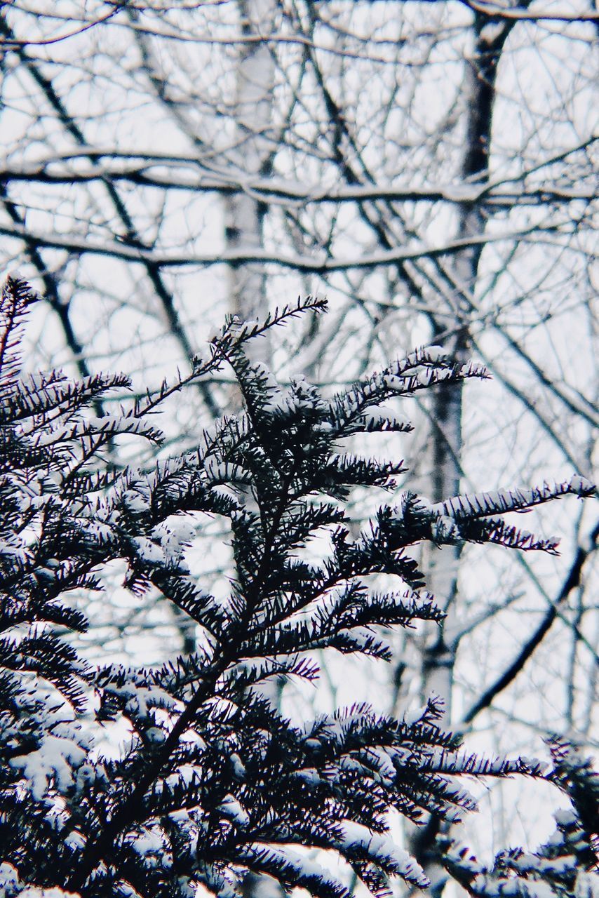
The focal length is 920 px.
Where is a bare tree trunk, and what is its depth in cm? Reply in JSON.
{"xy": [450, 398], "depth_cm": 435.3}
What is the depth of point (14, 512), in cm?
157.9
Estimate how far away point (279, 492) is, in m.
1.471
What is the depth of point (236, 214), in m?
4.320
